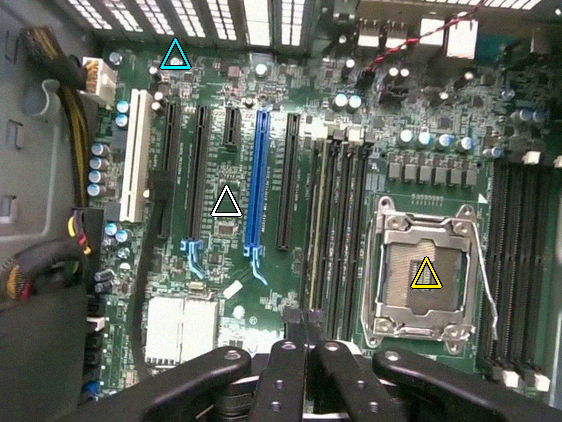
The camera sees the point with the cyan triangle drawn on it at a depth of 9.4 inches.
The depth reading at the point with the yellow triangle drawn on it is 9.3 inches.
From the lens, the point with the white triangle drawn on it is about 9.4 inches away.
